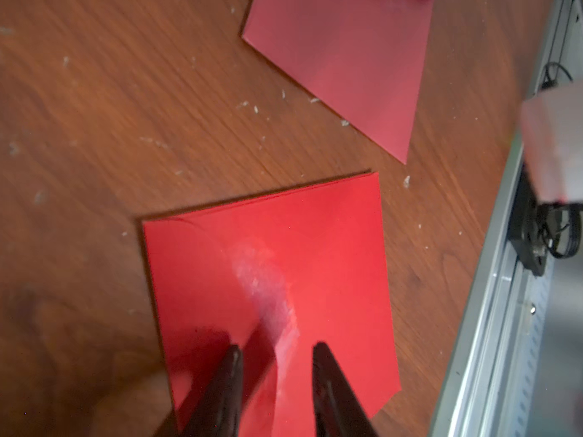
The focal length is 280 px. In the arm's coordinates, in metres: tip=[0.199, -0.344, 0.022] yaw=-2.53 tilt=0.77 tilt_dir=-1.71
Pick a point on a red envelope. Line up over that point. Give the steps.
Red envelope: at (270, 269)
Where the gripper would land: (266, 343)
Gap right in the image ≈ 0.001 m
Gap up in the image ≈ 0.025 m
Image right, in the arm's axes = (cos(yaw), sin(yaw)) = (cos(-2.53), sin(-2.53)) = (-0.819, -0.574)
Image up, in the arm's axes = (-sin(yaw), cos(yaw)) = (0.574, -0.819)
Move = gap right × image right + gap up × image up = 0.001 × (-0.819, -0.574) + 0.025 × (0.574, -0.819) = (0.014, -0.021) m
Goal = tip + move = (0.199, -0.344) + (0.014, -0.021) = (0.213, -0.365) m
Length of the move = √(0.014² + (-0.021)²) = 0.025 m
Lined up before the move (within 0.02 m)? 0.025 ≥ 0.02, so no
